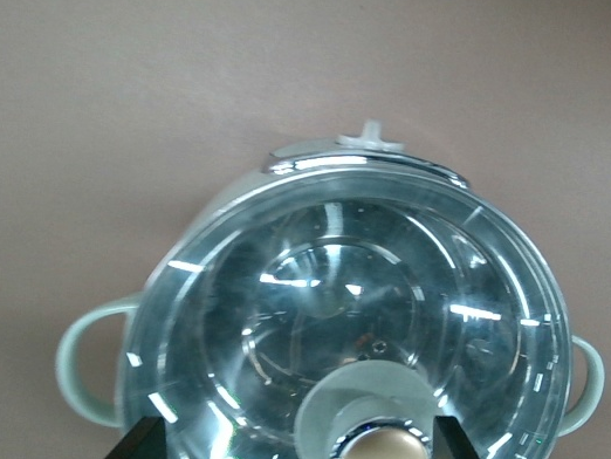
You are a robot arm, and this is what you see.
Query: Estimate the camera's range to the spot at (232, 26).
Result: roughly 33.1 cm
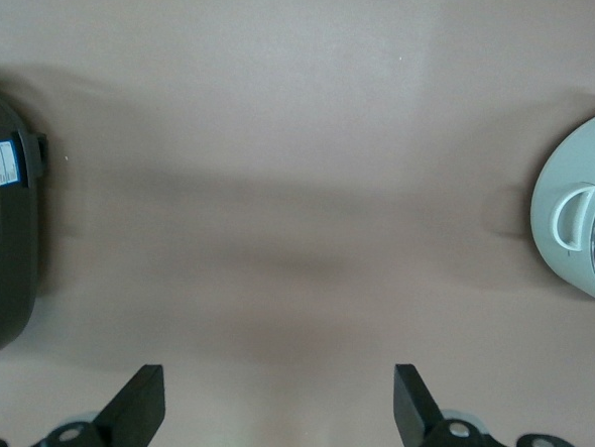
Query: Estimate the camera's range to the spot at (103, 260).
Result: roughly 54.5 cm
